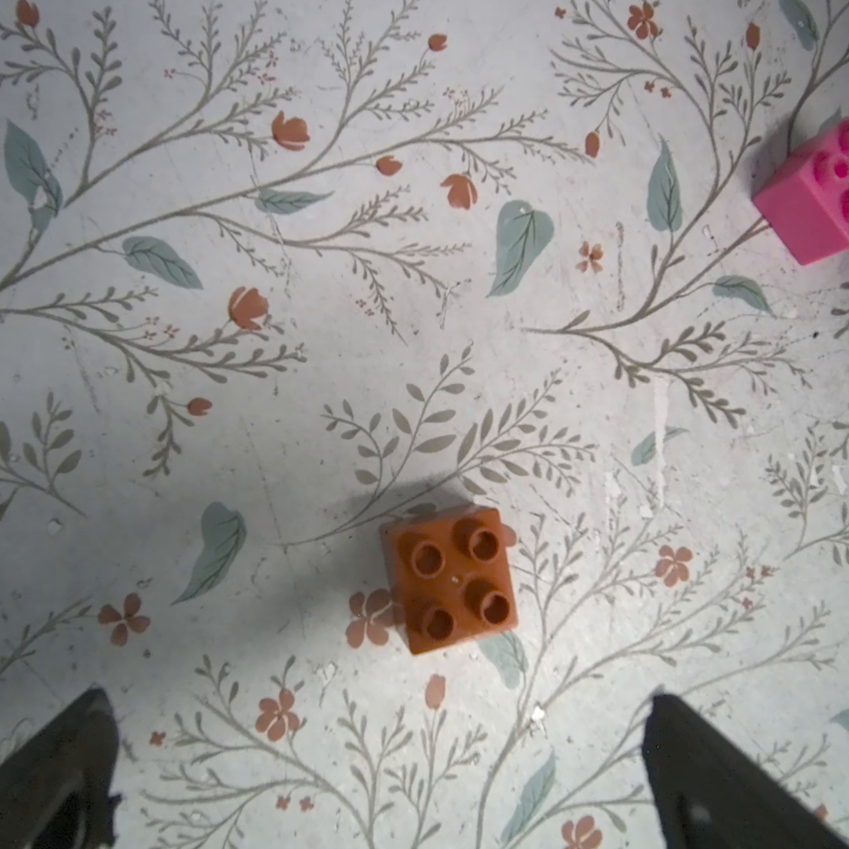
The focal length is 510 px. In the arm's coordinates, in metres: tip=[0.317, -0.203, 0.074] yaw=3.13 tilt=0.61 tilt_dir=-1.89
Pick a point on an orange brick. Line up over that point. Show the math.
Orange brick: at (451, 580)
Going straight down, the gripper lands at: (356, 635)
Error right in the image ≈ 0.024 m
Error up in the image ≈ 0.017 m
Image right, in the arm's axes = (cos(yaw), sin(yaw)) = (cos(3.13), sin(3.13)) = (-1.000, 0.012)
Image up, in the arm's axes = (-sin(yaw), cos(yaw)) = (-0.012, -1.000)
Move = error right · image right + error up · image up = 0.024 · (-1.000, 0.012) + 0.017 · (-0.012, -1.000) = (-0.024, -0.017) m
Goal = tip + move = (0.317, -0.203) + (-0.024, -0.017) = (0.293, -0.220) m
Distance to move = √((-0.024)² + (-0.017)²) = 0.029 m
Lined up already (within 0.02 m)? 0.029 ≥ 0.02, so no
